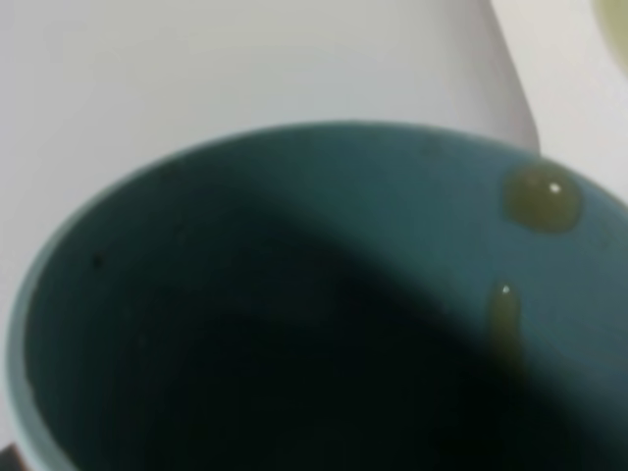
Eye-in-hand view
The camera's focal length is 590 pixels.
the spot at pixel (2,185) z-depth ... 269 mm
